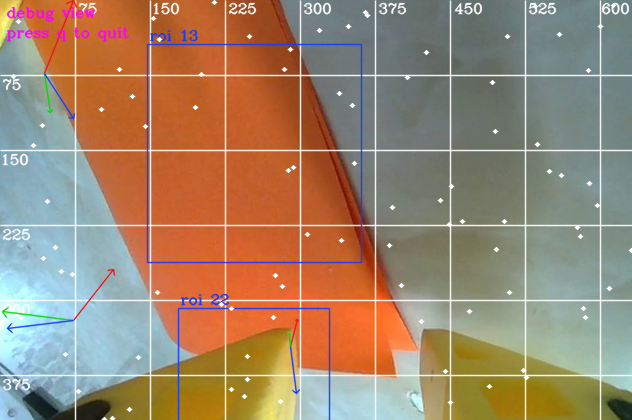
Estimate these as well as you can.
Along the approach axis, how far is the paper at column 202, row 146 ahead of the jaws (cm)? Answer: About 3.7 cm.
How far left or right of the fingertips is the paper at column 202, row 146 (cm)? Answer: Left by 3.8 cm.
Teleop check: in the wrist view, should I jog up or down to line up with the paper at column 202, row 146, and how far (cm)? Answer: Up by 2.9 cm.
